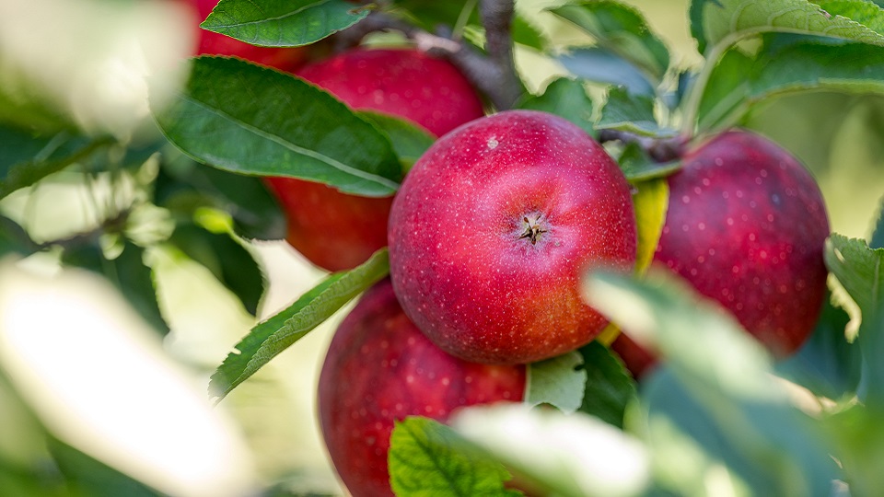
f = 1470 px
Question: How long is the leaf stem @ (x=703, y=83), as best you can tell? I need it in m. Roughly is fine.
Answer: 0.03

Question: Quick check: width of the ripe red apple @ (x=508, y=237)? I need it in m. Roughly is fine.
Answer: 0.07

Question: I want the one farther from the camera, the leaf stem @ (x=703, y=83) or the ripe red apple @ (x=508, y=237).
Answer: leaf stem

